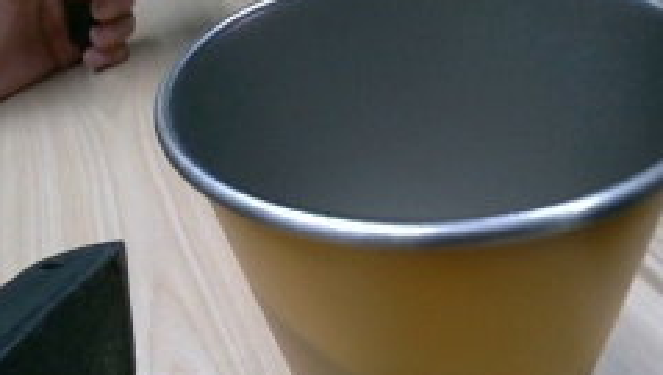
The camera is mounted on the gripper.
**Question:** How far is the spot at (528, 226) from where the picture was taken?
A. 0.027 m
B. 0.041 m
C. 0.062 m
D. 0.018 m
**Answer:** C. 0.062 m

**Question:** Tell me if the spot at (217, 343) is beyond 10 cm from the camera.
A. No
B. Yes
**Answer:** B. Yes

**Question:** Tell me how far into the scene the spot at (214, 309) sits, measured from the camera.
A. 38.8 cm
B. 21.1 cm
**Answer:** B. 21.1 cm

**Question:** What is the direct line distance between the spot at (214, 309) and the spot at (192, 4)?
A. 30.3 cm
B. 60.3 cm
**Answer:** A. 30.3 cm

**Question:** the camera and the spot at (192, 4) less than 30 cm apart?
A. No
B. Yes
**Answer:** A. No

